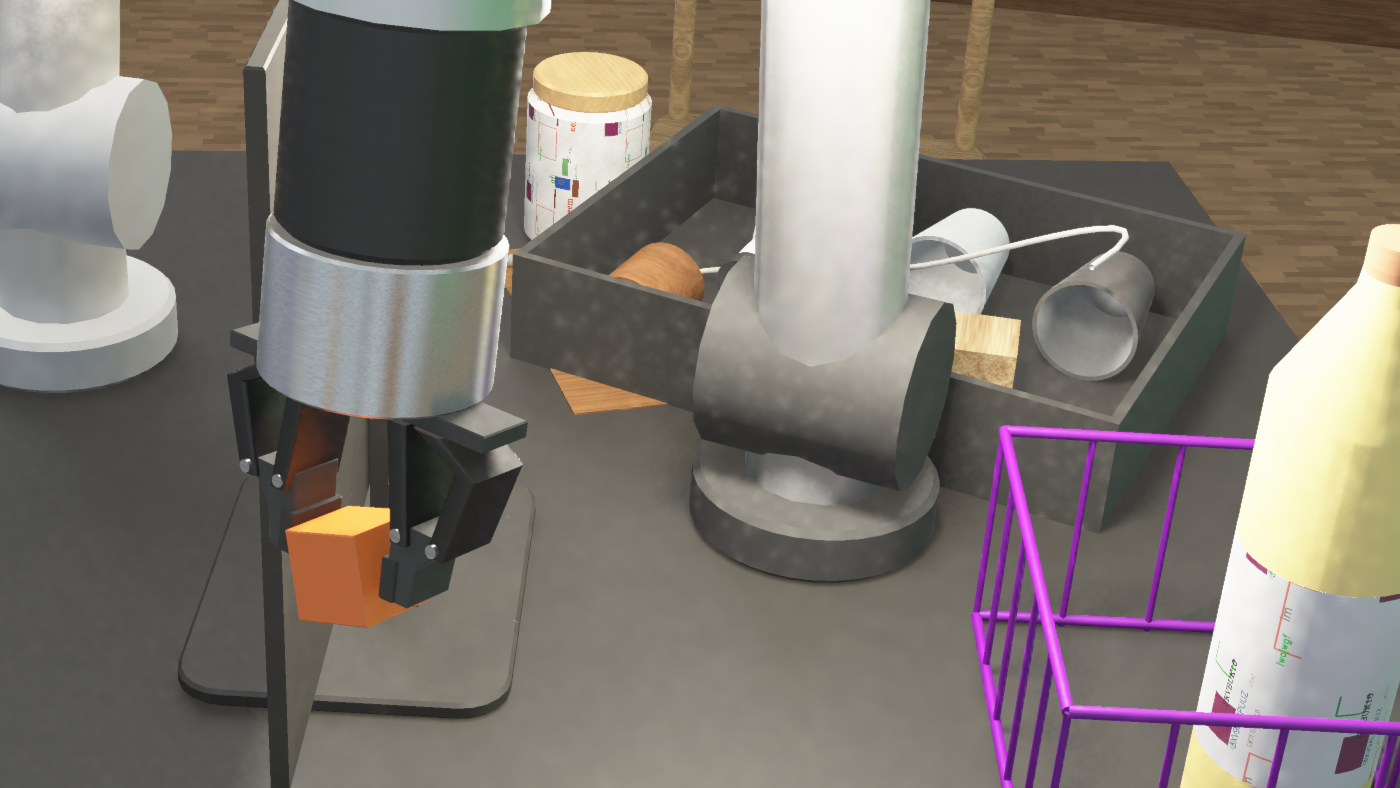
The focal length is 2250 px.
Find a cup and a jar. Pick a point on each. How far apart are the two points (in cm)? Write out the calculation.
Cup: pixel (1094, 318), depth ≈ 152.8 cm
Jar: pixel (581, 131), depth ≈ 153.9 cm
Gap in the image plane ≈ 37.2 cm
Depth gap = 153.9 - 152.8 = 1.1 cm
Straight-line distance = sqrt(gap in the image plane^2 + depth gap^2) = sqrt(37.2^2 + 1.1^2) = 37.2 cm
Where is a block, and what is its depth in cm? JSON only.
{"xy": [342, 567], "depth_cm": 73.1}
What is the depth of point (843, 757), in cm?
112.7
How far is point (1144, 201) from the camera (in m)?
1.746
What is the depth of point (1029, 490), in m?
1.332
